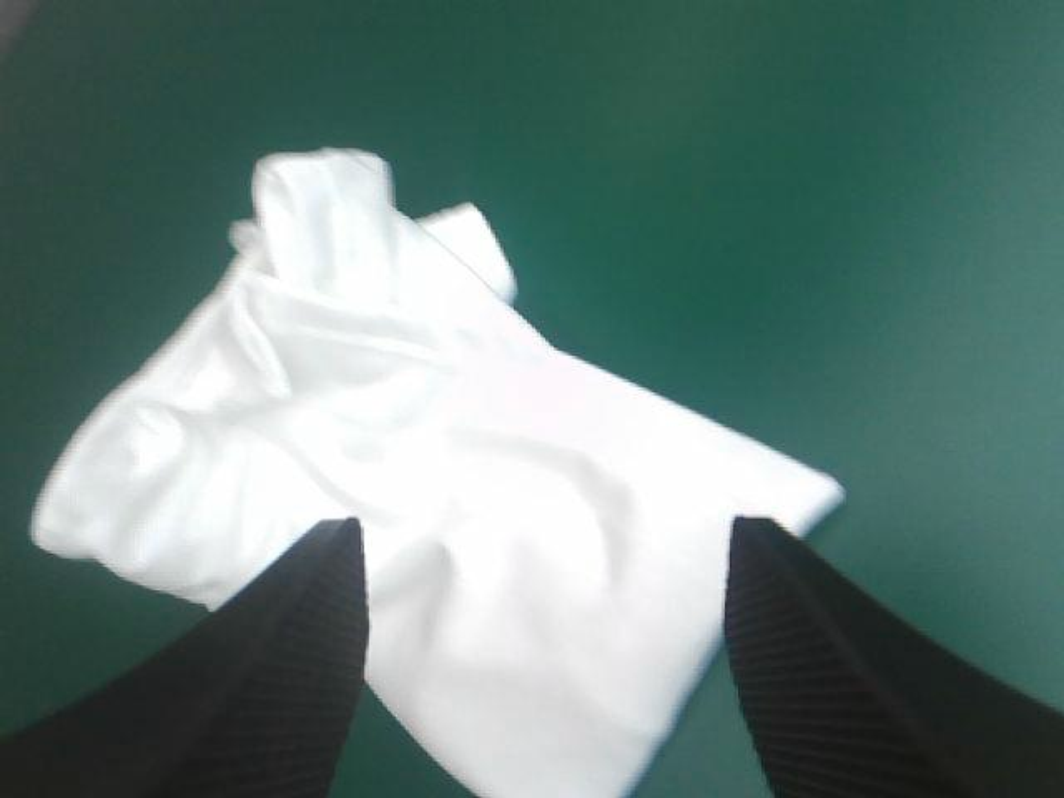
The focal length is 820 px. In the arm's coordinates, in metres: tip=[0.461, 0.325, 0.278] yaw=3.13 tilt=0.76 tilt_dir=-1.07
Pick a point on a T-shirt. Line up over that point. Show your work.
T-shirt: pixel (451, 501)
Where the gripper would land: (754, 593)
Offset right in the picture ≈ -0.112 m
Offset up in the picture ≈ 0.033 m
Picture right, in the arm's axes = (cos(yaw), sin(yaw)) = (cos(3.13), sin(3.13)) = (-1.000, 0.012)
Picture up, in the arm's axes = (-sin(yaw), cos(yaw)) = (-0.012, -1.000)
Move = offset right × picture right + offset up × picture up = -0.112 × (-1.000, 0.012) + 0.033 × (-0.012, -1.000) = (0.112, -0.034) m
Target = tip + move = (0.461, 0.325) + (0.112, -0.034) = (0.573, 0.291) m
Distance to move = √(0.112² + (-0.034)²) = 0.117 m
Lined up before the move (within 0.02 m)? 0.117 ≥ 0.02, so no
